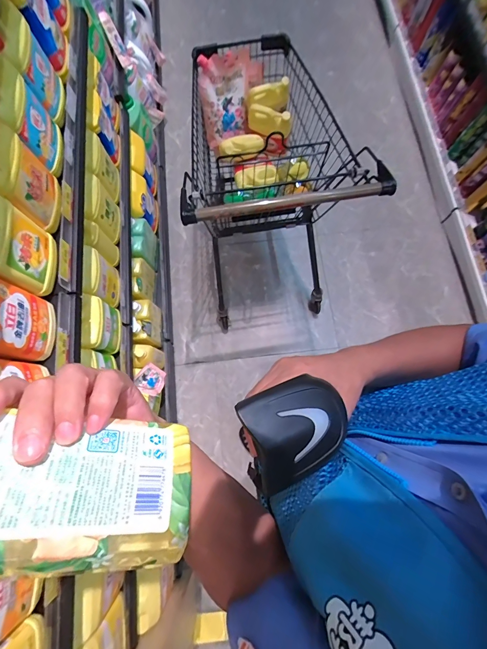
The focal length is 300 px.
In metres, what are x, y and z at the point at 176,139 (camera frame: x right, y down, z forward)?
(-0.359, -0.997, 1.622)

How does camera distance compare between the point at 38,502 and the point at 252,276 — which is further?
the point at 252,276

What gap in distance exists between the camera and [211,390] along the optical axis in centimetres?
136.4

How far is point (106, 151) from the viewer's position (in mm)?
980

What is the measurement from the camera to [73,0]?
0.85 meters

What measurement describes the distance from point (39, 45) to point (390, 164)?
60.76 inches

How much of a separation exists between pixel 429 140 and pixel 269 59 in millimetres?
913

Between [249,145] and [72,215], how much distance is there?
1.999 ft

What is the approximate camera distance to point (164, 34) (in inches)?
72.28

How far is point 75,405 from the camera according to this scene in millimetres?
204

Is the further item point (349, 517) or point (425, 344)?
point (425, 344)

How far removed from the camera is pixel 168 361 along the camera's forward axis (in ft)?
4.17

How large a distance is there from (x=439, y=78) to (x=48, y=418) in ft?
6.62

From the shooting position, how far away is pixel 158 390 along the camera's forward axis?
106.1 centimetres

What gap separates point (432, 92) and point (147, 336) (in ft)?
5.69

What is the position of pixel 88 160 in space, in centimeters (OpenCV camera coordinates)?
(-44.0, -46.6, 85.4)

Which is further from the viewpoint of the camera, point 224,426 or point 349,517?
point 224,426

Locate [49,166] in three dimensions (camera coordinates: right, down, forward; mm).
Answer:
(-443, -362, 690)

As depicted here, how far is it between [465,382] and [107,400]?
12.10 inches

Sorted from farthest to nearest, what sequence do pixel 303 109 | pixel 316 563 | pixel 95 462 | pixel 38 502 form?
pixel 303 109 → pixel 316 563 → pixel 95 462 → pixel 38 502

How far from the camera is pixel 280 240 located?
148.0 cm

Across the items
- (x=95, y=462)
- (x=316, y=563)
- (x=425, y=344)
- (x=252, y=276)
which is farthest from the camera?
(x=252, y=276)

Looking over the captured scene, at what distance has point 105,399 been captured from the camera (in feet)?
0.71
